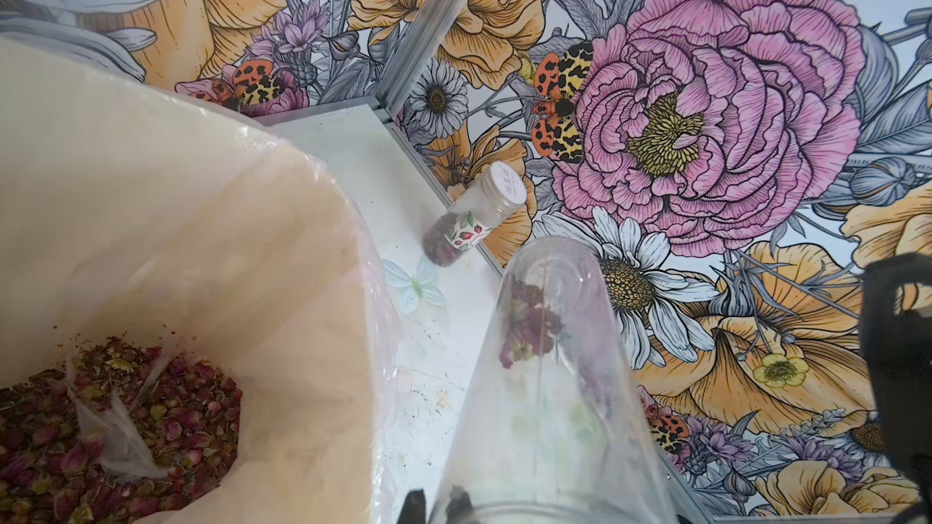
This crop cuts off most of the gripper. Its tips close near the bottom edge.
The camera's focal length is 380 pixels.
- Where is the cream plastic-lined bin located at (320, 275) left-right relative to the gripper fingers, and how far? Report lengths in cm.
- 6.3cm to the left
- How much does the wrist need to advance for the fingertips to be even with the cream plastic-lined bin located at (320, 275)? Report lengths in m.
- 0.119m
